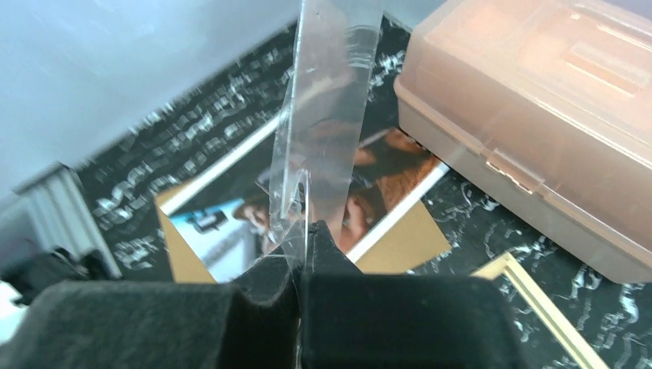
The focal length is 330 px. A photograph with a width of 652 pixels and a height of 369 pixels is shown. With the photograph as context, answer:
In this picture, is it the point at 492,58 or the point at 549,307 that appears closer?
the point at 492,58

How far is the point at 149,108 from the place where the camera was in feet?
2.21

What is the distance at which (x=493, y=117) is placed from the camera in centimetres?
40.0

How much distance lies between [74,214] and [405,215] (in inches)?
22.94

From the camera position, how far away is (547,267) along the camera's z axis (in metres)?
0.48

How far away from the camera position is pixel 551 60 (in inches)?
14.77

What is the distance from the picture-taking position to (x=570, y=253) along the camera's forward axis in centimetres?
48.0

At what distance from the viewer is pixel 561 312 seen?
1.471 feet

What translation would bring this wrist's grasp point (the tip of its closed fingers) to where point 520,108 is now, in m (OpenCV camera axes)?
(0.225, -0.107, 0.221)

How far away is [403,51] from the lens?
680mm

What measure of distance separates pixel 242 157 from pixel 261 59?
0.24 metres

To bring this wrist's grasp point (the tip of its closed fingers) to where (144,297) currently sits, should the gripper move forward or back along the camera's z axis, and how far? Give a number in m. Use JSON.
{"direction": "back", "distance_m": 0.117}

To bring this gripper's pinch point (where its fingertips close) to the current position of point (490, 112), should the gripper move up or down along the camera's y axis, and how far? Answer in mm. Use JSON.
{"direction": "up", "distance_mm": 108}

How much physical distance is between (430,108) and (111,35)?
1.723ft

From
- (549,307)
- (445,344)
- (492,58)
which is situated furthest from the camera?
(549,307)

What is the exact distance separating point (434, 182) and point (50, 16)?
626mm

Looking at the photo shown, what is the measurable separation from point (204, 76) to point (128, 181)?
10.40 inches

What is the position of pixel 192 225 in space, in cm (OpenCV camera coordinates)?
(-22.4, 6.3, 55.7)

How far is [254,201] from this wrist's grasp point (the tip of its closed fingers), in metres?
0.43

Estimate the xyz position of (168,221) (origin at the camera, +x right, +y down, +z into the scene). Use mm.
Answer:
(-269, 56, 565)

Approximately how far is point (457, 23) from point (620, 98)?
196 millimetres

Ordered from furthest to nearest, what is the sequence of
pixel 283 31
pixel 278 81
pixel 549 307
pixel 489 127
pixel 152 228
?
pixel 283 31
pixel 278 81
pixel 152 228
pixel 549 307
pixel 489 127

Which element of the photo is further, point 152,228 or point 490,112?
point 152,228

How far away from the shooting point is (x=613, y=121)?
0.34 meters

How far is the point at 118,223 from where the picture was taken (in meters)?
0.58

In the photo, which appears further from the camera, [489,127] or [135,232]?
[135,232]

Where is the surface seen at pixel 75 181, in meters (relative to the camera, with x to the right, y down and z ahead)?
(-0.476, -0.012, 0.626)
